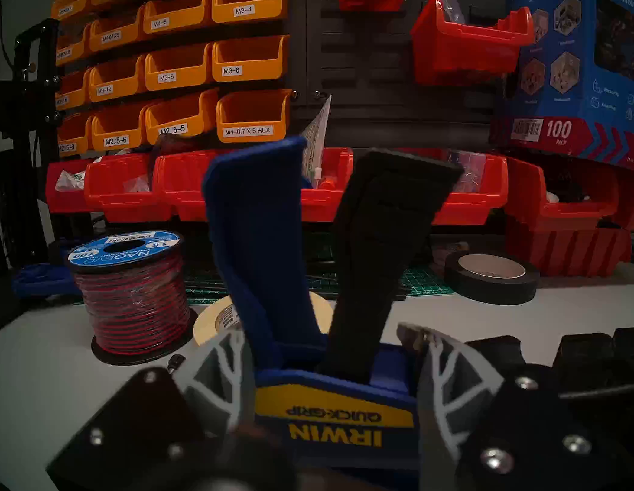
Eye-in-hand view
Prompt: How far is the clamp at (334, 423) from where the picture was taken, in meters?
Response: 0.105m.

Prompt: how much further back is the spot at pixel (82, 265) compared to the spot at pixel (496, 348)
[meters]
Response: 0.056m.

Prompt: Estimate the camera's range to the spot at pixel (396, 255). [meters]
Response: 0.090m.

Prompt: If I'm looking through this camera, how far away is the spot at pixel (622, 312), in meters?
Response: 0.253m.

Prompt: Check if the spot at pixel (127, 364) is closer to camera than the spot at pixel (479, 86).
Response: Yes.

